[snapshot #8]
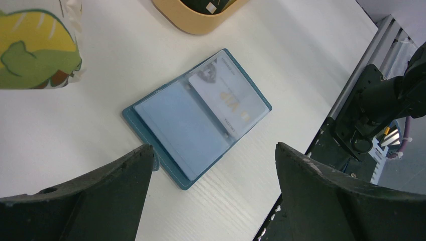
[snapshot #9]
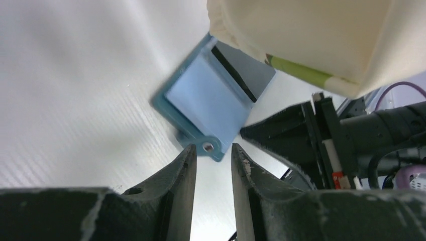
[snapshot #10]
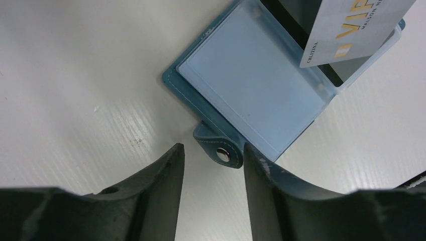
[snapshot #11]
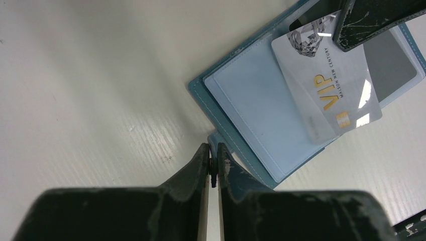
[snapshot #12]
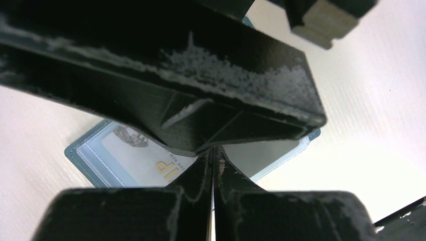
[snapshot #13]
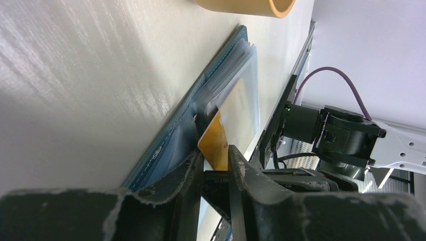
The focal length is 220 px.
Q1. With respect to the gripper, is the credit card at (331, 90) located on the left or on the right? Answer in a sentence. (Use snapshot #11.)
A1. I'd say right.

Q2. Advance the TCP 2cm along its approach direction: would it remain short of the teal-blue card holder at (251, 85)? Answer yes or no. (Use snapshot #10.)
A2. Yes.

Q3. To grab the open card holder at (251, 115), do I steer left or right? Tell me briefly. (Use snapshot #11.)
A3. Hmm, right.

